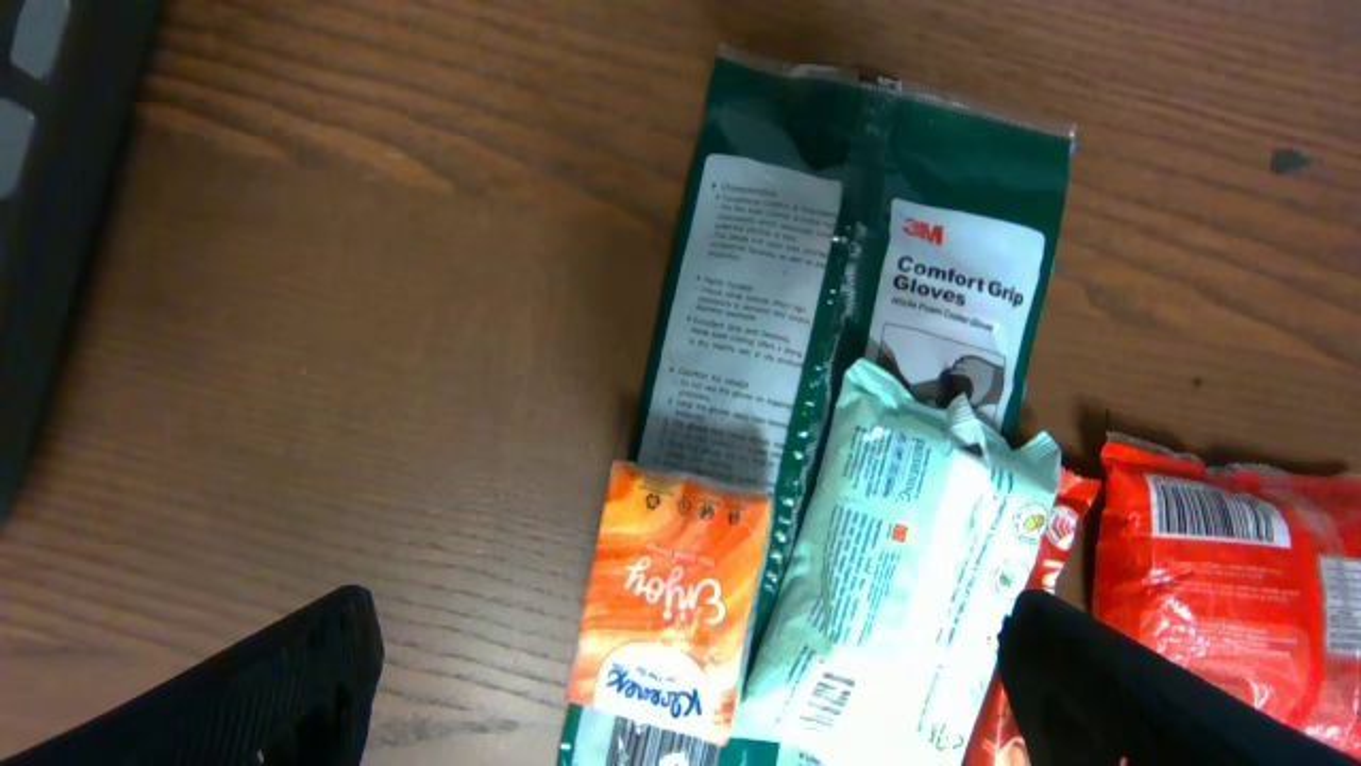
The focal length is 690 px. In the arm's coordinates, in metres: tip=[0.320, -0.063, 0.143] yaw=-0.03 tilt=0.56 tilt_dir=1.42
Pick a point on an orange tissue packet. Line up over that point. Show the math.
Orange tissue packet: pixel (673, 586)
Going straight down, the gripper lands at: (654, 533)
Error right in the picture ≈ 0.005 m
Error up in the picture ≈ -0.015 m
Picture right, in the arm's axes = (cos(yaw), sin(yaw)) = (cos(-0.03), sin(-0.03)) = (1.000, -0.030)
Picture up, in the arm's axes = (-sin(yaw), cos(yaw)) = (0.030, 1.000)
Move = error right × picture right + error up × picture up = 0.005 × (1.000, -0.030) + (-0.015) × (0.030, 1.000) = (0.005, -0.015) m
Target = tip + move = (0.320, -0.063) + (0.005, -0.015) = (0.325, -0.078) m
Distance to move = √(0.005² + (-0.015)²) = 0.016 m
Already lined up (within 0.02 m)? 0.016 < 0.02, so yes
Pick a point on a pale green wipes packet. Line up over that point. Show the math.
Pale green wipes packet: pixel (932, 498)
Going straight down, the gripper lands at: (654, 533)
Error right in the picture ≈ 0.085 m
Error up in the picture ≈ 0.011 m
Picture right, in the arm's axes = (cos(yaw), sin(yaw)) = (cos(-0.03), sin(-0.03)) = (1.000, -0.030)
Picture up, in the arm's axes = (-sin(yaw), cos(yaw)) = (0.030, 1.000)
Move = error right × picture right + error up × picture up = 0.085 × (1.000, -0.030) + 0.011 × (0.030, 1.000) = (0.085, 0.008) m
Target = tip + move = (0.320, -0.063) + (0.085, 0.008) = (0.405, -0.055) m
Distance to move = √(0.085² + 0.008²) = 0.085 m
Already lined up (within 0.02 m)? 0.085 ≥ 0.02, so no
